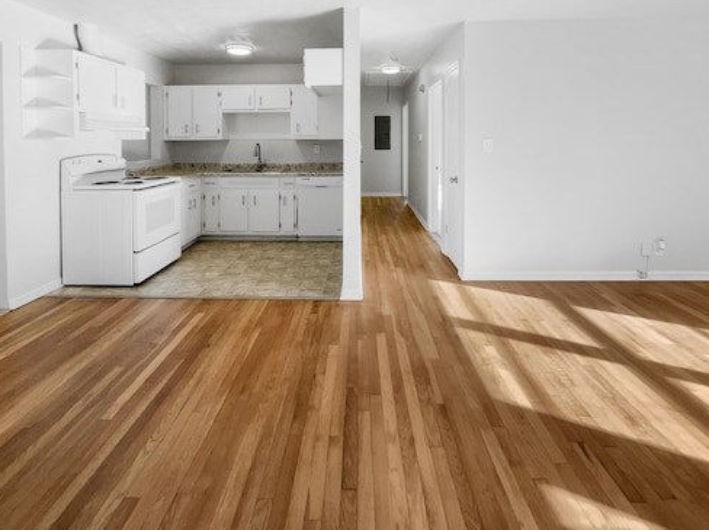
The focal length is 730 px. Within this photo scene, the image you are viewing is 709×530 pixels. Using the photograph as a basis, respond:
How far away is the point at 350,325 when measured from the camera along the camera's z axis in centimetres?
495

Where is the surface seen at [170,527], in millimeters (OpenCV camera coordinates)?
(-575, 822, 2257)

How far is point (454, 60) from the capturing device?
708cm

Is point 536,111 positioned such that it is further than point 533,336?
Yes

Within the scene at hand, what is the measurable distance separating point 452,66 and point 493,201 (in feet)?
5.09

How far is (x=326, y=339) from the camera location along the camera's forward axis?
182 inches

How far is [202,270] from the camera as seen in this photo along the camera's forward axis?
7.23 m

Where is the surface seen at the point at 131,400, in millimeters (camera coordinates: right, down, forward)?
(-1063, 644, 3452)

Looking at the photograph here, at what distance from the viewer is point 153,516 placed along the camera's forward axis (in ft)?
7.66

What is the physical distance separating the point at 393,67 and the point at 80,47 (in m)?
4.15

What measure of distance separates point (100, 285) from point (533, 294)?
3.72m

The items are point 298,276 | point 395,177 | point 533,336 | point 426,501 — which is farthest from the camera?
point 395,177

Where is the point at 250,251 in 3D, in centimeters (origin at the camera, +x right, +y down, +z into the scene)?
(-122, -15, 857)

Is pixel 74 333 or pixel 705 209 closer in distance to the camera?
pixel 74 333

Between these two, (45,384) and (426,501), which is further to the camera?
(45,384)

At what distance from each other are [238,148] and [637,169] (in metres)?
5.45

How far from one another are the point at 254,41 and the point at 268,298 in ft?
10.5

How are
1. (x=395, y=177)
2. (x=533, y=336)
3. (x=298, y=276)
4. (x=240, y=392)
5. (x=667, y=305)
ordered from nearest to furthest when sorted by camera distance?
(x=240, y=392)
(x=533, y=336)
(x=667, y=305)
(x=298, y=276)
(x=395, y=177)

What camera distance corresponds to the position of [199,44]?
7975 millimetres

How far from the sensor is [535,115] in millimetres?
6458

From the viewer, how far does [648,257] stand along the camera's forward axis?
6582 mm

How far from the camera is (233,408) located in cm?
334

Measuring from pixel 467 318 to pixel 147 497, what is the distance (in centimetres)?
311
